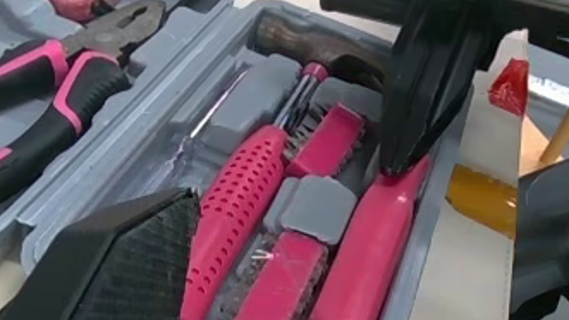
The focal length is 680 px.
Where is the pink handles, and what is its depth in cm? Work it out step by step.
Pixel: (356, 253)
Opposite edges: (341, 244), (397, 266)
Apparent size = √((397 - 341)² + (266 - 244)²) = 60 px
Physical size ≈ 2.2 cm
Depth = focal length · physical size / apparent size = 680 · 2.2 / 60 = 24.9 cm
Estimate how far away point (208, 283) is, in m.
0.215
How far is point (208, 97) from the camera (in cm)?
28.5
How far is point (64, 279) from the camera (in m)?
0.068
